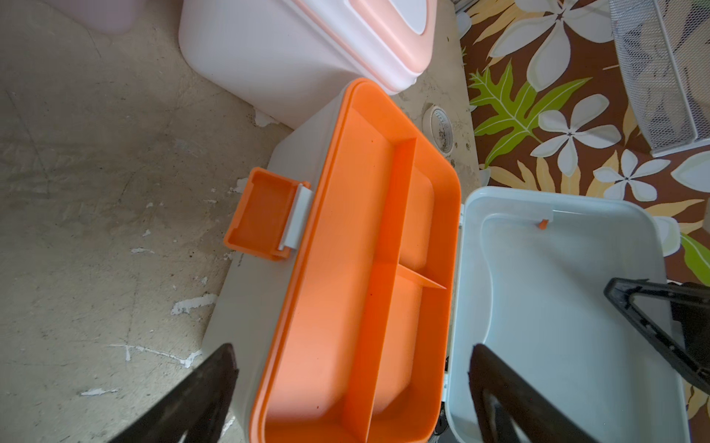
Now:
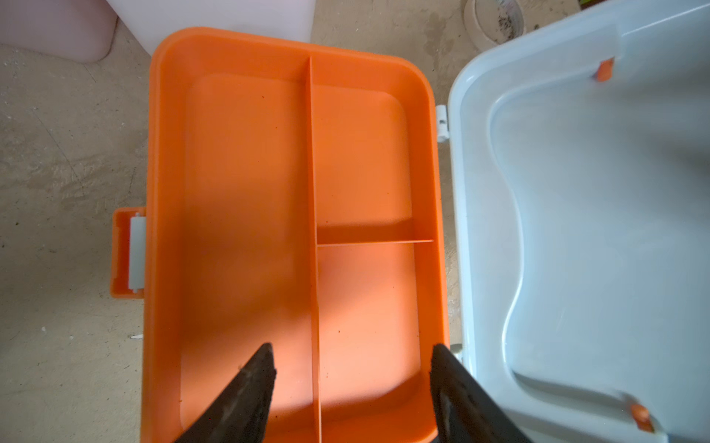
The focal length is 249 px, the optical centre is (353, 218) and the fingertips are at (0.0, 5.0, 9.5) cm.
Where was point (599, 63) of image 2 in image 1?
[542, 219]
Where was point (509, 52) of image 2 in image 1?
[500, 192]
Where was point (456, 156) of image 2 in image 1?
[462, 242]
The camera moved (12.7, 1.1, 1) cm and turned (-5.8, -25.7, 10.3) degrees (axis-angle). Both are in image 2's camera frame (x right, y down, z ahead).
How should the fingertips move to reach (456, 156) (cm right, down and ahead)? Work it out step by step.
Match in image 1: (462, 242)
Lens distortion: small
With the camera's turn undone = (462, 242) rotated by (5.8, 25.7, -10.3) degrees = (644, 180)
Disparity in x = 644 - 456 = 188 px
Pixels from centre = 644 - 353 = 291 px
Depth = (focal length · move right - pixels from centre · move ahead) / disparity = (249 · 12.7 - 291 · 1) / 188 = (3162.3 - 291) / 188 = 2871.3 / 188 = 15.3 cm
Right of the camera ≈ 6.3 cm
Down from the camera ≈ -3.6 cm
Offset = (right, down, depth) - fingertips = (6.3, -3.6, 15.3) - (0.0, 5.0, 9.5) = (6.3, -8.6, 5.8) cm
Between the fingers? no
